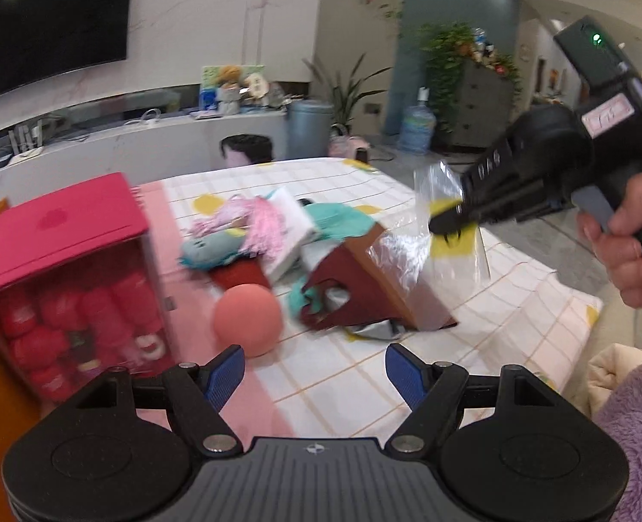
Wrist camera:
> Find how much deeper point <248, 259> is than point <295, 404> in this image.
My estimate is 3.8 inches.
> Find how much deeper point <419, 348> is than point <271, 381> in this image.
My estimate is 1.6 inches.
> Find how much deeper point <440, 65> is than point <479, 383> in this image.
My estimate is 82.3 inches.
> How far would I have to move to get from point <248, 259> to point <440, 65> in a straight line?
About 106.7 inches apart.
> What's the camera's distance to point <470, 100>?
Estimated at 95.3 inches.
> What is the Euclidean distance between point <295, 404> and point <419, 348>?
Best guess: 4.5 inches.
